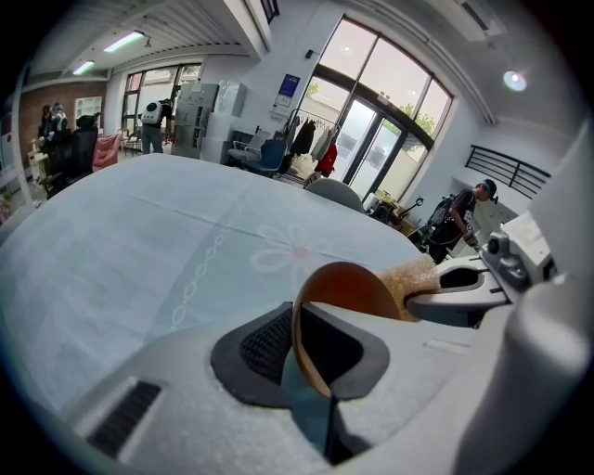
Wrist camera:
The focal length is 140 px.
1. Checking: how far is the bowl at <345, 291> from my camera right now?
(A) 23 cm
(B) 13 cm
B
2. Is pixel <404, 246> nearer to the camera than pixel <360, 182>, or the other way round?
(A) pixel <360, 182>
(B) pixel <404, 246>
B
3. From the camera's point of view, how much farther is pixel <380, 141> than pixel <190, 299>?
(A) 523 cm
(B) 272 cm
B
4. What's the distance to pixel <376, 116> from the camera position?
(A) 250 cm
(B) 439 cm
A
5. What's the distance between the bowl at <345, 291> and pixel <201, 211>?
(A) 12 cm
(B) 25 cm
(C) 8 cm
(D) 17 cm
B
